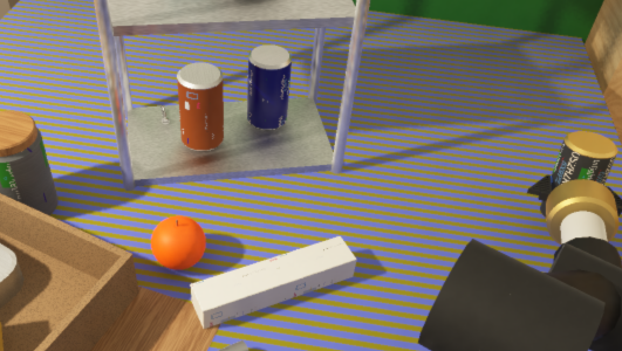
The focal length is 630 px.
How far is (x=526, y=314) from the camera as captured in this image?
0.426 m

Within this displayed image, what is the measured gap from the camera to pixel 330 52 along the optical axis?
1230 mm

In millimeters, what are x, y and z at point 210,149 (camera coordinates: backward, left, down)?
(-955, 154, -40)

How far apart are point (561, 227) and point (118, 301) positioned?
542 millimetres

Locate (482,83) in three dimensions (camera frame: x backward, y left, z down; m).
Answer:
(-1.192, -0.319, -0.171)

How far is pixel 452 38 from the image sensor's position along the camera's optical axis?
131.0 centimetres

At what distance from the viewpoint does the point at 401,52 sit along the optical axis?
4.107 feet

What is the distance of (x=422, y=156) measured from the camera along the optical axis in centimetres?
101.8

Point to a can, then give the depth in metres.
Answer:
(268, 87), 0.950 metres

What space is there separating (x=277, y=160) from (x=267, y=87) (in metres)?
0.113

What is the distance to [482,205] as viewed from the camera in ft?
3.101

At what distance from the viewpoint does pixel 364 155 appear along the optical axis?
1008mm

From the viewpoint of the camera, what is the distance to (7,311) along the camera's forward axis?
28.61 inches

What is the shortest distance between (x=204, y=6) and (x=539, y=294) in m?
0.542
